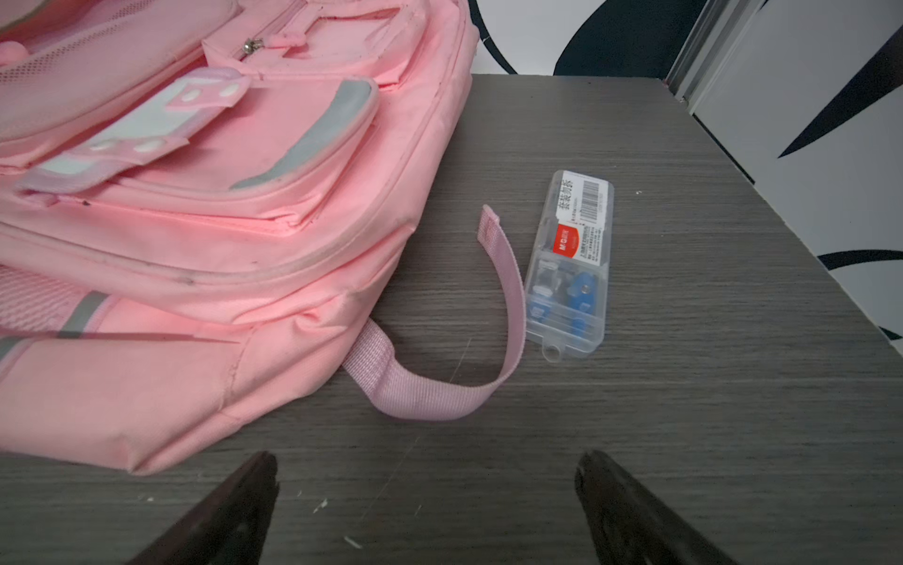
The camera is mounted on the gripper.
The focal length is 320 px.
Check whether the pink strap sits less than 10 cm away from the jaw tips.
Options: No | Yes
Yes
